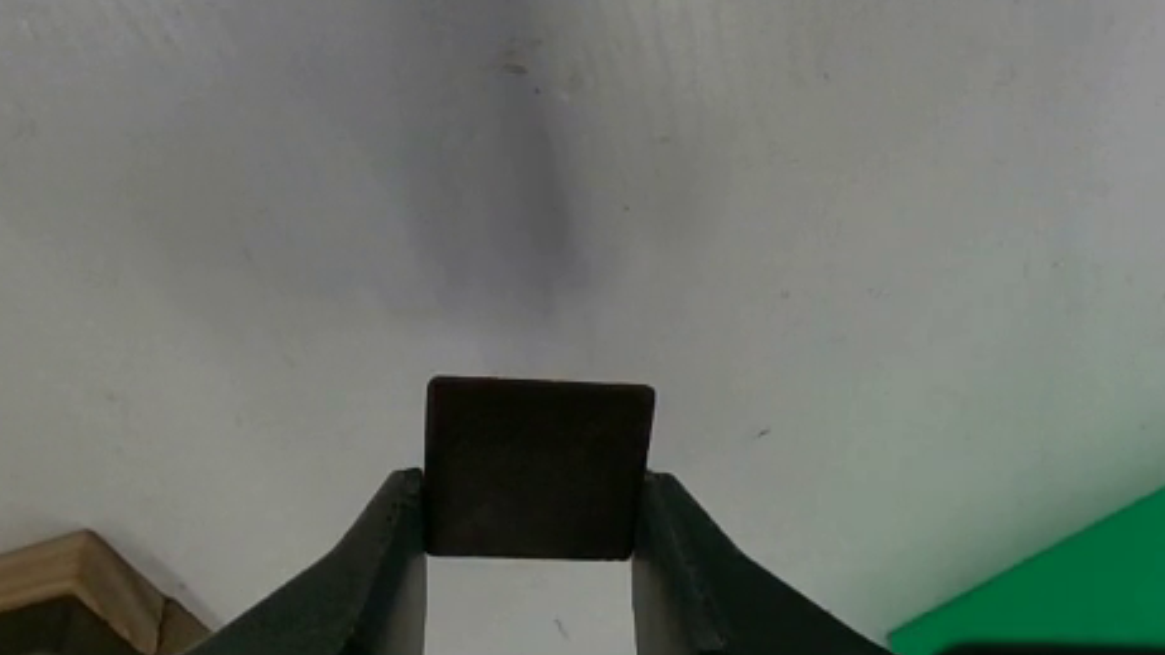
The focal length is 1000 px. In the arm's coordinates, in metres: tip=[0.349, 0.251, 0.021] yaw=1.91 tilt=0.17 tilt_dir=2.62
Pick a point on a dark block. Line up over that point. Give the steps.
Dark block: pixel (537, 466)
Where the gripper would land: (539, 463)
Offset right in the image ≈ -0.001 m
Offset up in the image ≈ 0.009 m
Image right, in the arm's axes = (cos(yaw), sin(yaw)) = (cos(1.91), sin(1.91)) = (-0.333, 0.943)
Image up, in the arm's axes = (-sin(yaw), cos(yaw)) = (-0.943, -0.333)
Move = offset right × image right + offset up × image up = -0.001 × (-0.333, 0.943) + 0.009 × (-0.943, -0.333) = (-0.008, -0.004) m
Goal = tip + move = (0.349, 0.251) + (-0.008, -0.004) = (0.341, 0.247) m
Length of the move = √((-0.008)² + (-0.004)²) = 0.009 m
Lined up before the move (within 0.02 m)? 0.009 < 0.02, so yes
